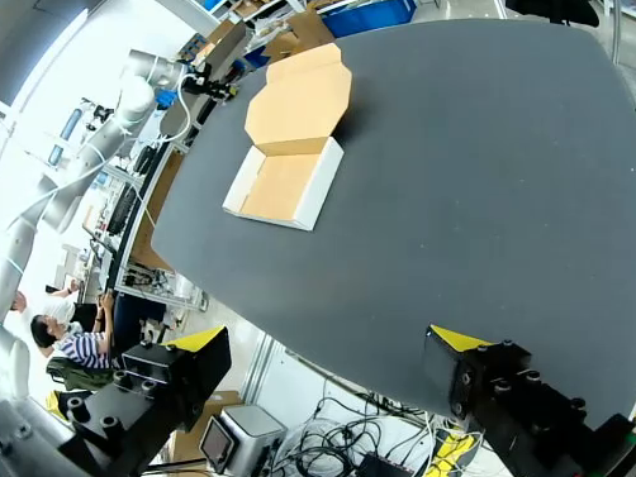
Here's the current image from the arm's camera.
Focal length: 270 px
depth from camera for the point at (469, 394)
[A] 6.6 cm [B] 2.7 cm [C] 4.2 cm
[A]

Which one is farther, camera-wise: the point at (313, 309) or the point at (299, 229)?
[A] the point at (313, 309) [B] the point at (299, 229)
[B]

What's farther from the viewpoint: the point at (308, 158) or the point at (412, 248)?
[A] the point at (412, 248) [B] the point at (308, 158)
[B]

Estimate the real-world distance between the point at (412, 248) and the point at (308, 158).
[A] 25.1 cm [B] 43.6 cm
[A]

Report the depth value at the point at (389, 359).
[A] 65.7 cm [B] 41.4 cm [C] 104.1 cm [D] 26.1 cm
[D]

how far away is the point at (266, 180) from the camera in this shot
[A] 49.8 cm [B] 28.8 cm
[A]

